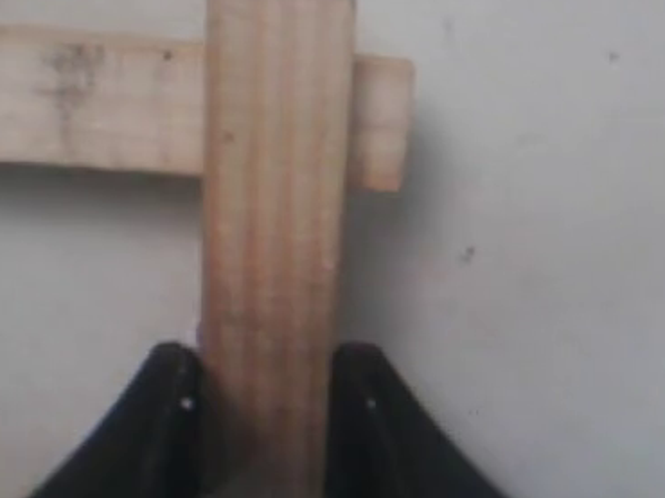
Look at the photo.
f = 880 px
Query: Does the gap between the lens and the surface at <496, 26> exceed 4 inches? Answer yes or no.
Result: Yes.
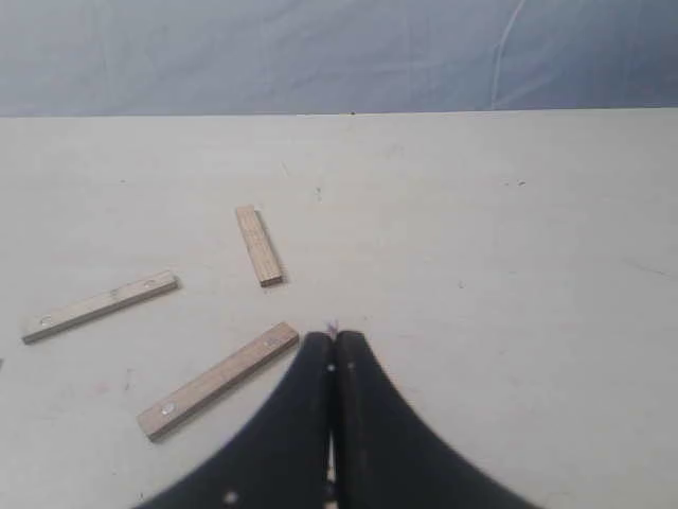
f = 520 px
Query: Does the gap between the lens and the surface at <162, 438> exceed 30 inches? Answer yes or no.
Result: No.
